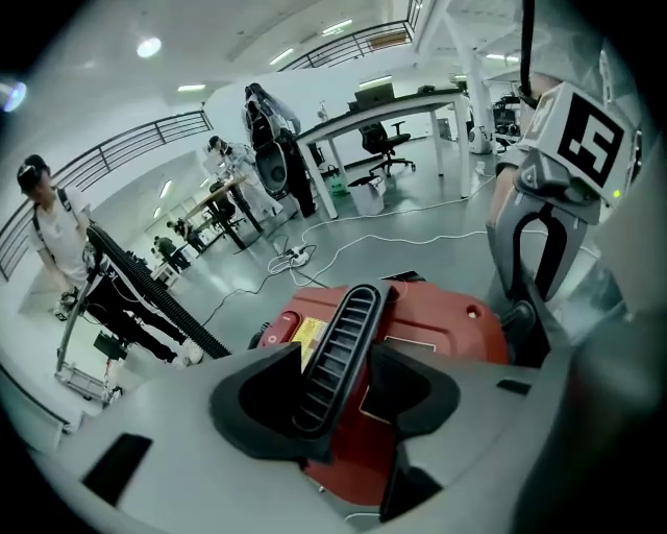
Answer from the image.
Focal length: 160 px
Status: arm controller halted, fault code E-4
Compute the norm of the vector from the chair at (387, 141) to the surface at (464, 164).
approx. 139.9 centimeters
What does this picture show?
A wide-angle view from a gripper shows its dark jaws in front of a red object, with people and desks in a bright indoor space behind it.
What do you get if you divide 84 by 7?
Dividing 84 by 7 gives 12.
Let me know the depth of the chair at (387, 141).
approx. 177.2 centimeters
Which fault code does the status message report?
E-4
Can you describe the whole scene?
Dark gripper jaws are at the front of the view, next to a red object with a yellow label, and another gripper carrying a black-and-white marker is on the right. Behind them is a large white room with a shiny floor, cables, tables and an office chair. Several people are in the room, including one on the left wearing a dark cap and a light shirt.
